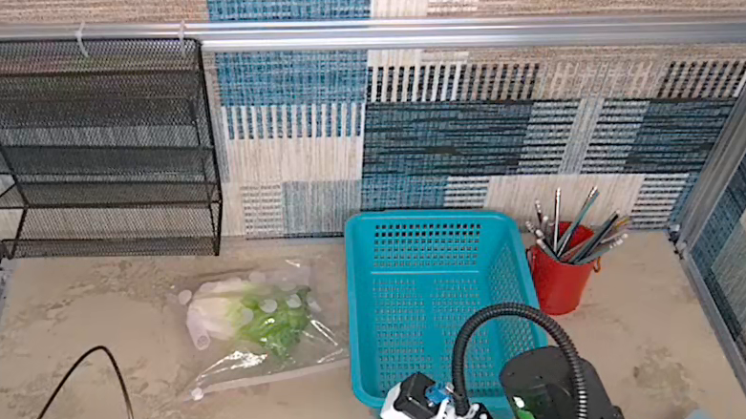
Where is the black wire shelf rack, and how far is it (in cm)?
(119, 130), 110.0 cm
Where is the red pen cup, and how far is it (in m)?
(564, 280), 1.094 m
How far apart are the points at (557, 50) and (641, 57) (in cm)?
12.2
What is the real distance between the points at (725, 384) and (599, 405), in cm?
64.4
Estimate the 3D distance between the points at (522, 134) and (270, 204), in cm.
41.8
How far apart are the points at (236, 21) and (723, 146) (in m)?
0.750
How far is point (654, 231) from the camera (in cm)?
126.2
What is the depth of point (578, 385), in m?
0.523
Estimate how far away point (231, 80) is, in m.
1.039
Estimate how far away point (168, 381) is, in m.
1.056
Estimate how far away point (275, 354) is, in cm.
102.2
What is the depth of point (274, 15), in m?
0.956
